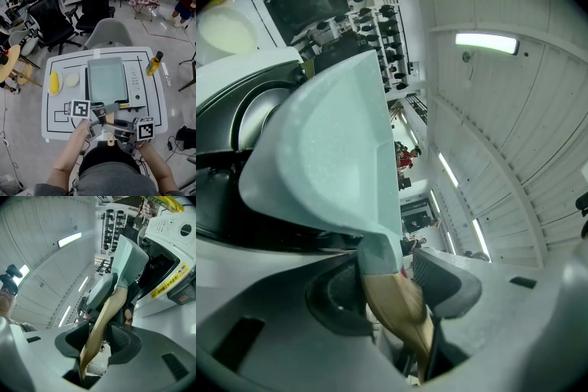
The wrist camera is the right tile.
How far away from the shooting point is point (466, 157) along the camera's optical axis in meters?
2.588

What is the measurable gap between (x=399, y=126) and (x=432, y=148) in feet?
6.047

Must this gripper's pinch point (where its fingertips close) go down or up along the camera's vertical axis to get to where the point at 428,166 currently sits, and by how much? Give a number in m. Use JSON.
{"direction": "up", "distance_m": 1.232}

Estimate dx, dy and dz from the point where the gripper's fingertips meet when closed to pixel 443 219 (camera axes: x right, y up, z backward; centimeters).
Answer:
(203.7, -87.8, -423.1)

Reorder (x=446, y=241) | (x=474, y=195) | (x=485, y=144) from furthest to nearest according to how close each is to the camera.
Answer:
(x=446, y=241) → (x=474, y=195) → (x=485, y=144)

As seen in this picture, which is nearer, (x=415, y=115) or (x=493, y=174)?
(x=493, y=174)

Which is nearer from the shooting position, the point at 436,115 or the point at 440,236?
the point at 436,115

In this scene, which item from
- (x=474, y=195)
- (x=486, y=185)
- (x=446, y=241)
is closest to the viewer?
(x=486, y=185)

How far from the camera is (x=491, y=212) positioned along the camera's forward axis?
2.141 metres

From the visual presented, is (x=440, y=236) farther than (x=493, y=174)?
Yes

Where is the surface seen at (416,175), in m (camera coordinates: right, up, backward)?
(0.949, 0.799, -4.472)

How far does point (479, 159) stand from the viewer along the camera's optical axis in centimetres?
213.5

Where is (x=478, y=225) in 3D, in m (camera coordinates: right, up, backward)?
(1.959, -0.689, -2.235)

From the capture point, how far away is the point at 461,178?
10.399ft

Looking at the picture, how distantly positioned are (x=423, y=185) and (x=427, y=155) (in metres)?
1.249

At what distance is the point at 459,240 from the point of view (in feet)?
12.767

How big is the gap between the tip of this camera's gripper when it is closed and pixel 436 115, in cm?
443.1

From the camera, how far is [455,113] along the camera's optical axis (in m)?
2.158

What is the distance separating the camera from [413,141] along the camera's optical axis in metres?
4.517

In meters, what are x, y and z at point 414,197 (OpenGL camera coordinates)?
(0.930, -0.079, -4.724)

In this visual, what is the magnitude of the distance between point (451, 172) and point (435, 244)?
9.270 feet

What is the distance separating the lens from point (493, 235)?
7.026ft

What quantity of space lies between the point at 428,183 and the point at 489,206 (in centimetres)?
259.4

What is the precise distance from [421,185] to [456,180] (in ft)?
5.840

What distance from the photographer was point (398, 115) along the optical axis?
4916 mm

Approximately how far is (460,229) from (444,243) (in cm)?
79.9
